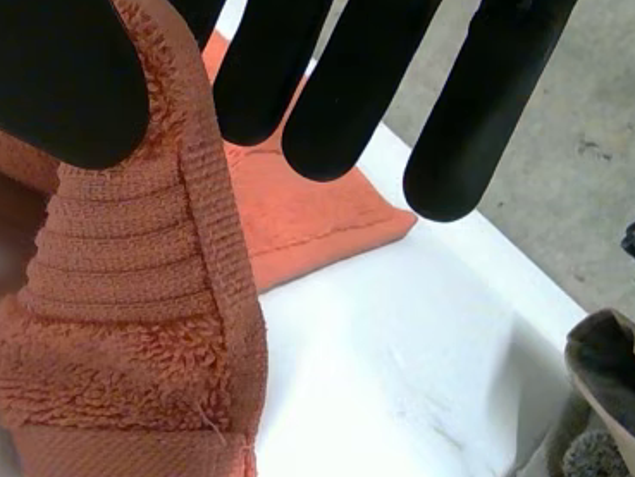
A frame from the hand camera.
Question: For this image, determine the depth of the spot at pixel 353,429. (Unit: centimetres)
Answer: 25.0

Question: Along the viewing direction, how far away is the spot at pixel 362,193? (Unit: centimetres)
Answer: 41.9

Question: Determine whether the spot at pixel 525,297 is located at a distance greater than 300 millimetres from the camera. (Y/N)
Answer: Y

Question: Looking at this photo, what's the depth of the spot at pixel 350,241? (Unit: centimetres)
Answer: 35.7

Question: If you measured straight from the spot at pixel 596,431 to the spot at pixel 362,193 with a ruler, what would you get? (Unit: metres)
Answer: 0.190

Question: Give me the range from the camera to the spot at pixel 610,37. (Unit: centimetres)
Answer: 58.9

